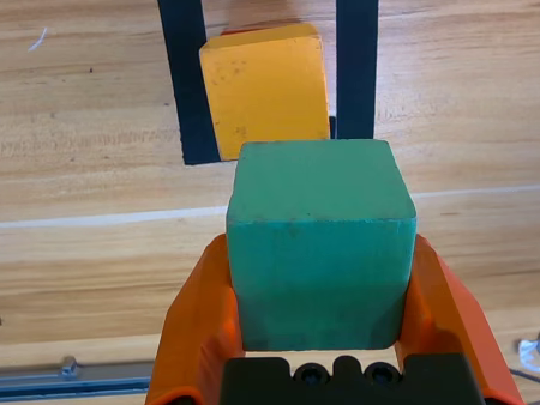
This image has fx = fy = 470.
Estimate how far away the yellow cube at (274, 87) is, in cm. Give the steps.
Real span ≈ 3.9 cm
Endpoints: (209, 100), (324, 78)
Span in the image = sqrt((324 - 209)^2 + (100 - 78)^2) = 117 px
Depth = focal length * real span / span in the image = 470 * 3.9 / 117 = 15.7 cm
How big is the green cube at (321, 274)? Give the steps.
Real span ≈ 5.4 cm
Endpoints: (320, 140), (323, 349)
Span in the image = sqrt((323 - 320)^2 + (349 - 140)^2) = 209 px
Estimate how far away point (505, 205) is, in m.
0.275
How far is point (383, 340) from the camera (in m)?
0.117
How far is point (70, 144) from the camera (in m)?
0.247
